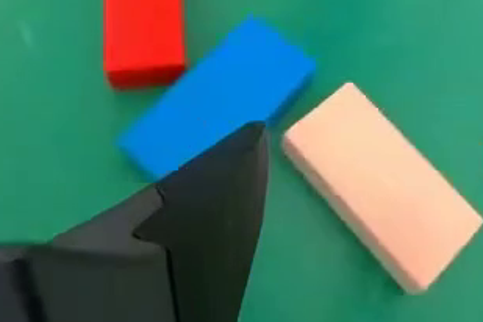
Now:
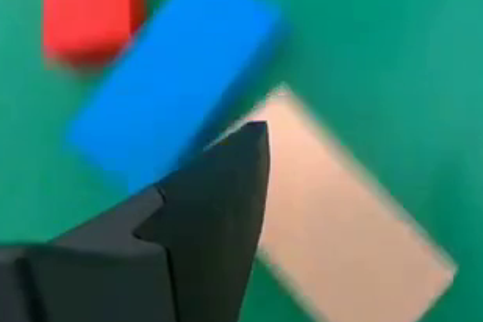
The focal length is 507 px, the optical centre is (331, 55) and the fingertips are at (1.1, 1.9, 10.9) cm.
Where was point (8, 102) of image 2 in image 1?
[66, 112]
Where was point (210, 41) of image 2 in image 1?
[252, 76]
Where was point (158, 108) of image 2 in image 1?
[209, 126]
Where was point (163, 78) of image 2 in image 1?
[213, 103]
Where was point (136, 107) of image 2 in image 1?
[190, 123]
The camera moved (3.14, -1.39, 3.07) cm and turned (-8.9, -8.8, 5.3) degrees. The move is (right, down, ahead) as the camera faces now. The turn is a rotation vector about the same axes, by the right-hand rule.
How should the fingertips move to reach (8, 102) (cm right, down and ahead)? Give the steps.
Match in image 1: (66, 112)
Lens distortion: small
Without the rotation = (66, 112) rotated by (8.9, 8.8, -5.3) degrees = (162, 51)
Shift in x = 162 − 8 = 154 px
Pixels from centre = 162 − 331 = -169 px
Depth = (focal length × move right − pixels from centre × move ahead) ÷ shift = (507 × 3.14 − (-169) × 3.07) ÷ 154 = (1591.98 − (-518.83)) ÷ 154 = 2110.81 ÷ 154 = 13.7 cm
Right of the camera = (x − centre x) × depth ÷ focal length = (8 − 331) × 13.7 ÷ 507 = -8.7 cm
Down from the camera = (y − centre y) × depth ÷ focal length = (102 − 55) × 13.7 ÷ 507 = 1.3 cm
Offset = (right, down, depth) − fingertips = (-8.7, 1.3, 13.7) − (1.1, 1.9, 10.9) = (-9.8, -0.6, 2.8) cm
If I closed now, would that point be between the fingertips? no
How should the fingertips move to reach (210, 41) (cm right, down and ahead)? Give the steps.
Match in image 1: (252, 76)
Lens distortion: small
Without the rotation = (252, 76) rotated by (8.9, 8.8, -5.3) degrees = (329, 1)
Shift in x = 329 − 210 = 119 px
Pixels from centre = 329 − 331 = -2 px
Depth = (focal length × move right − pixels from centre × move ahead) ÷ shift = (507 × 3.14 − (-2) × 3.07) ÷ 119 = (1591.98 − (-6.14)) ÷ 119 = 1598.12 ÷ 119 = 13.4 cm
Right of the camera = (x − centre x) × depth ÷ focal length = (210 − 331) × 13.4 ÷ 507 = -3.2 cm
Down from the camera = (y − centre y) × depth ÷ focal length = (41 − 55) × 13.4 ÷ 507 = -0.4 cm
Offset = (right, down, depth) − fingertips = (-3.2, -0.4, 13.4) − (1.1, 1.9, 10.9) = (-4.3, -2.3, 2.5) cm
If I closed now, would that point be between the fingertips? no
